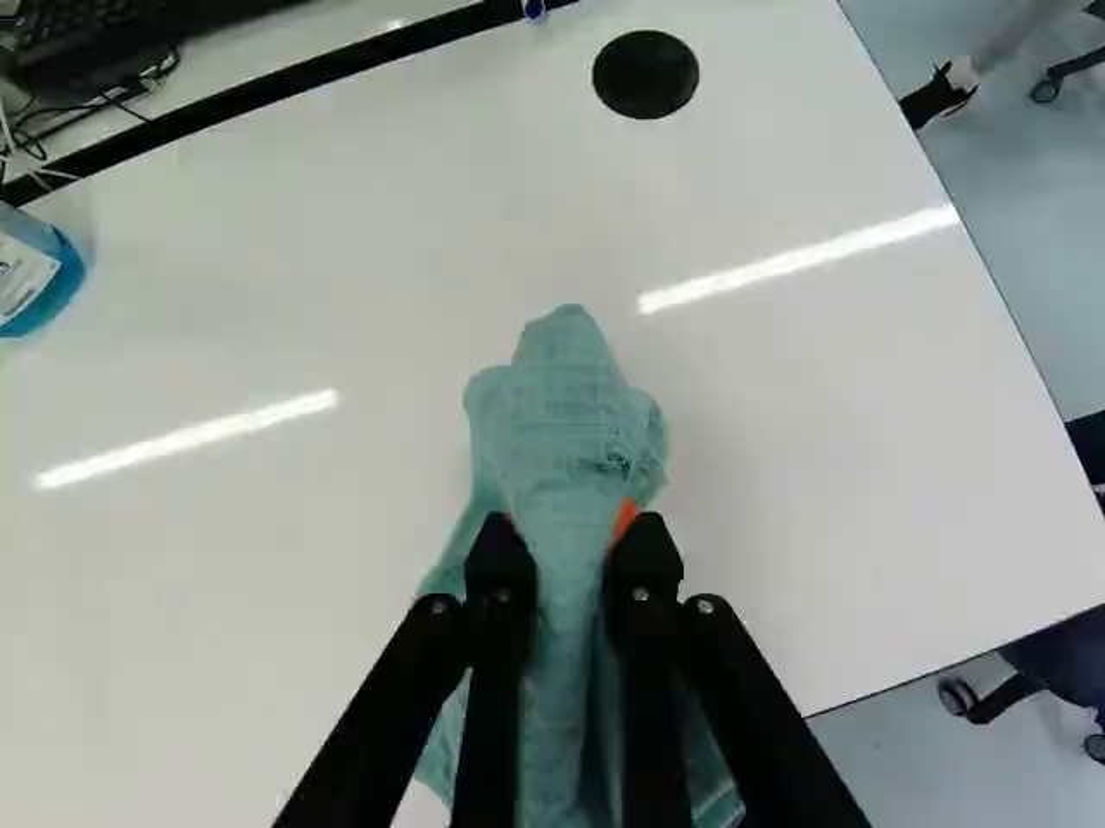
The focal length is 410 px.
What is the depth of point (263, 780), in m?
0.275
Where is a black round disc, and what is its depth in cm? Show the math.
Location: (646, 69)
Edge pixels: (593, 75), (698, 75)
Size in pixels = 698 - 593 = 105 px
Real size ≈ 9.0 cm
Distance = focal length · real size / size in pixels = 410 · 9.0 / 105 = 35.1 cm
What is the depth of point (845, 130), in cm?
33.4
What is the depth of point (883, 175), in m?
0.327
